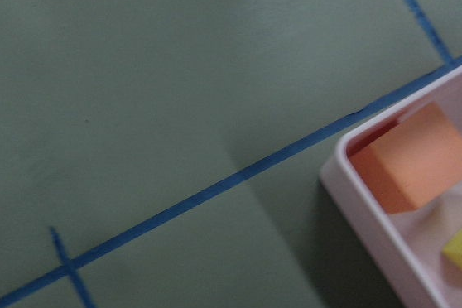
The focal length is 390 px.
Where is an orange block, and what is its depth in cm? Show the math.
Location: (414, 156)
Opposite edges: (393, 128), (438, 194)
Size in pixels = sqrt((438 - 393)^2 + (194 - 128)^2) = 80 px
True size: about 5.9 cm
Depth = focal length * true size / size in pixels = 390 * 5.9 / 80 = 28.8 cm
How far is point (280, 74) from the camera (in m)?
0.356
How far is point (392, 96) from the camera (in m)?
0.354
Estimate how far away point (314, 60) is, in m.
0.357
